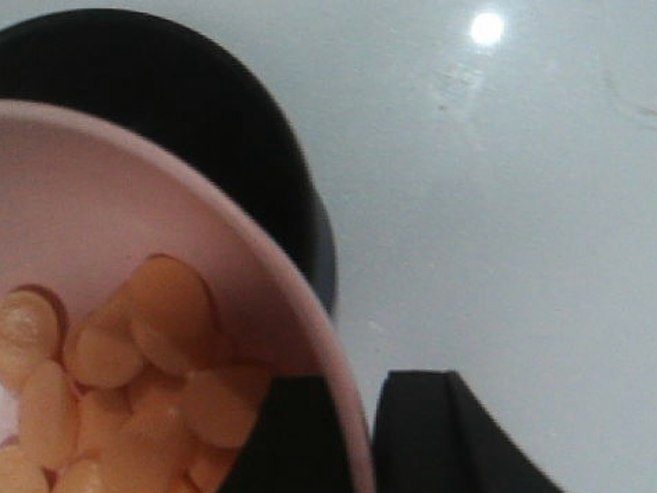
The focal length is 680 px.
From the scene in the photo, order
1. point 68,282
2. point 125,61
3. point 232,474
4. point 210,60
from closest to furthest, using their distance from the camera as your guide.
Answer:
point 232,474 < point 68,282 < point 210,60 < point 125,61

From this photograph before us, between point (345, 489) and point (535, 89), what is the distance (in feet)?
0.866

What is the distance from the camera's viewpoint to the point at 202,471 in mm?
152

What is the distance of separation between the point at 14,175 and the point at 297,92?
208mm

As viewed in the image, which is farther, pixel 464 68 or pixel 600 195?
pixel 464 68

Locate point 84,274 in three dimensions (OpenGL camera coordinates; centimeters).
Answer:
(-5.3, -0.6, -15.1)

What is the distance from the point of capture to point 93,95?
0.304 meters

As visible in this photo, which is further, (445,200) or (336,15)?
(336,15)

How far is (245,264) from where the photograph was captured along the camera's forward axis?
140 mm

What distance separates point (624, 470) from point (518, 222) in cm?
10.8

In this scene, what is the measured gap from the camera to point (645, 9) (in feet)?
1.015

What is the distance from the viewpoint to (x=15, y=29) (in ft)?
0.857

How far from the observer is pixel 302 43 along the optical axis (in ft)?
1.084

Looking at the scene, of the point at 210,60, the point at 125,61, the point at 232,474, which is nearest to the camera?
the point at 232,474

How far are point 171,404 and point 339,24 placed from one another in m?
0.230

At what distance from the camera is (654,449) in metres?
0.267

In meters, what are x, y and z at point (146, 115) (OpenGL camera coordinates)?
(-0.083, 0.059, -0.314)

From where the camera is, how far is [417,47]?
0.322 meters

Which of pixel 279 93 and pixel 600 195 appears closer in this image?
pixel 600 195

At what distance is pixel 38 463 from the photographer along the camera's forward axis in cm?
15.7

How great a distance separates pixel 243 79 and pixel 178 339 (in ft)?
0.389

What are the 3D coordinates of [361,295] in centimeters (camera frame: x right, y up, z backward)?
(1.5, -2.2, -30.4)

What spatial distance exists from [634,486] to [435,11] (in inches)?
8.80
